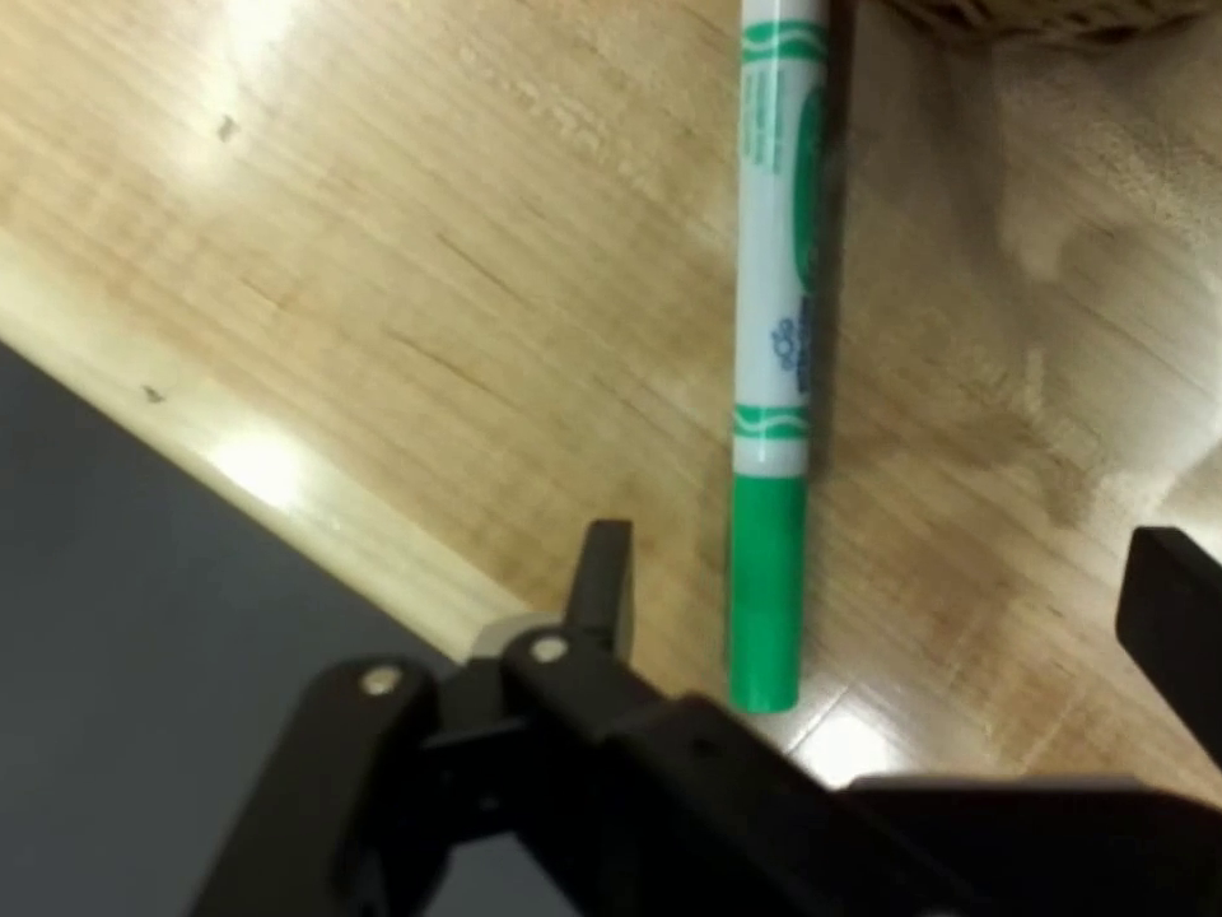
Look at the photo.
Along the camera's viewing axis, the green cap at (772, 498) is 17.7 cm out.
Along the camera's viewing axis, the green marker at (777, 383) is 17.2 cm out.
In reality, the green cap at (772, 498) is 1.4 cm wide.
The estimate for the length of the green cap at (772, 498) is 4.8 cm.
